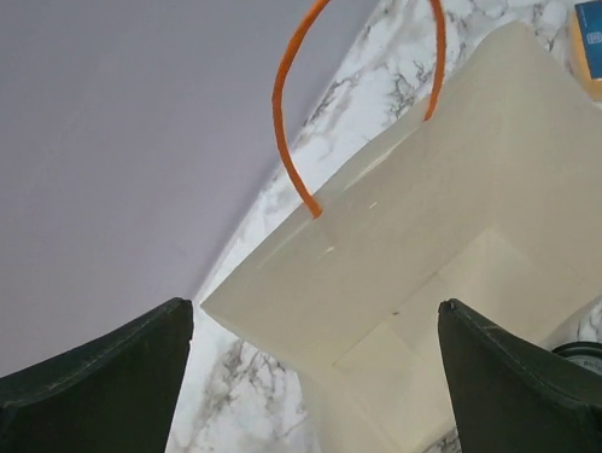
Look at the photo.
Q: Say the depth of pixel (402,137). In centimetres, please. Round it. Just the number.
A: 25
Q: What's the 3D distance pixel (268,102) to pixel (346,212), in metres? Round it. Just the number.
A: 0.30
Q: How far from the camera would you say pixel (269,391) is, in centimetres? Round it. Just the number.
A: 47
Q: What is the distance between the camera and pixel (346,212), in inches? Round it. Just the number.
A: 10
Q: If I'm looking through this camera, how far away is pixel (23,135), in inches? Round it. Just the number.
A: 13
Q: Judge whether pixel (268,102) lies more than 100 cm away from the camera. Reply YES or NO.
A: NO
